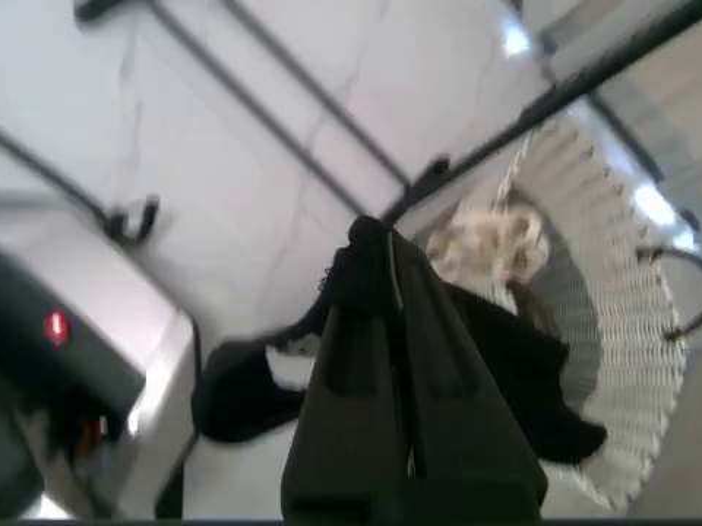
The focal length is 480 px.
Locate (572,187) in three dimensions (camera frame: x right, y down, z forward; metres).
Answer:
(0.362, -0.124, 0.783)

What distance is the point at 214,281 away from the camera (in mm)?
910

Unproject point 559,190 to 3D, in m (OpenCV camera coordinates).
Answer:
(0.349, -0.122, 0.803)

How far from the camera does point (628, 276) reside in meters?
0.762

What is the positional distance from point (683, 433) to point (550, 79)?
1023 mm

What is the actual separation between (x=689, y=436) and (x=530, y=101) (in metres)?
0.976

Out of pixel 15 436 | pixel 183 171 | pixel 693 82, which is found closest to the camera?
pixel 15 436

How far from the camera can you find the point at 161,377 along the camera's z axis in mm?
607

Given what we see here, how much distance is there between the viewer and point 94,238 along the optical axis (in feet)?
2.025

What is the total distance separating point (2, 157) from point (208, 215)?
0.364 meters

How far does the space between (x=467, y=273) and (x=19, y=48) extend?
89.5 centimetres

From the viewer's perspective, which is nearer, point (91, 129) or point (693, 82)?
point (91, 129)

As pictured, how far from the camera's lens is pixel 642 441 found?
670mm

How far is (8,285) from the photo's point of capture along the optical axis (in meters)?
0.571

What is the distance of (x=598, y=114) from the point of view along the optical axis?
141.0 centimetres

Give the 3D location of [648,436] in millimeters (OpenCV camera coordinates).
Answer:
(419, 245, 669)

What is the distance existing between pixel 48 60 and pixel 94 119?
0.135 m

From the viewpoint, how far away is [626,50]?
0.535 meters

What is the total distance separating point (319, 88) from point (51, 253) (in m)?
0.696

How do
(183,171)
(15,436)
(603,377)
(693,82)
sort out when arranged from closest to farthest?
(15,436) → (603,377) → (183,171) → (693,82)

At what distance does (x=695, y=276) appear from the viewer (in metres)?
1.441

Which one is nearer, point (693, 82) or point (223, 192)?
point (223, 192)

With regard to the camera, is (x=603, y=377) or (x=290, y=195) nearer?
(x=603, y=377)
